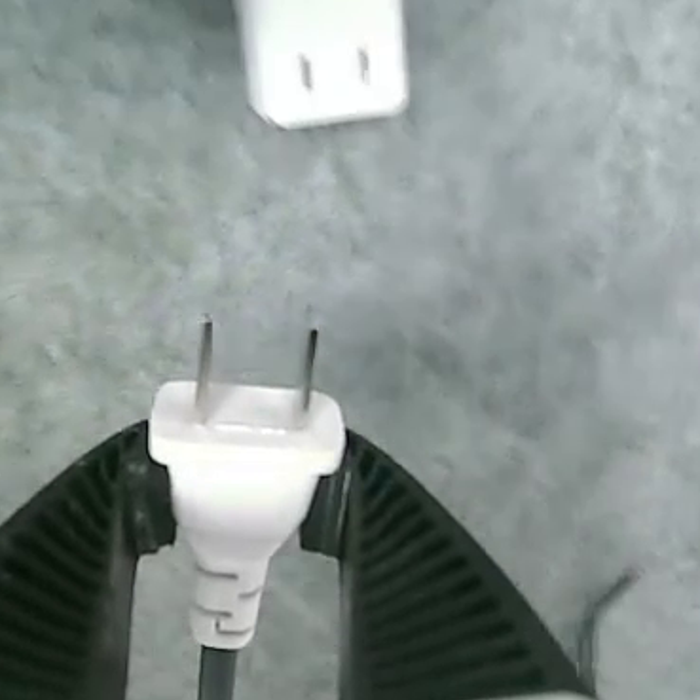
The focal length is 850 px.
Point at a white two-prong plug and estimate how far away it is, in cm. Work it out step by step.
Position in the image: (245, 450)
Opposite edges: (174, 496), (340, 457)
Span in pixels = √((340 − 174)² + (496 − 457)²) = 171 px
Real span ≈ 2.4 cm
Distance = focal length × real span / span in pixels = 850 × 2.4 / 171 = 11.9 cm
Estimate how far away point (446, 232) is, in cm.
20.5
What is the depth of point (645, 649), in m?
0.26
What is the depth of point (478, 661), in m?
0.09
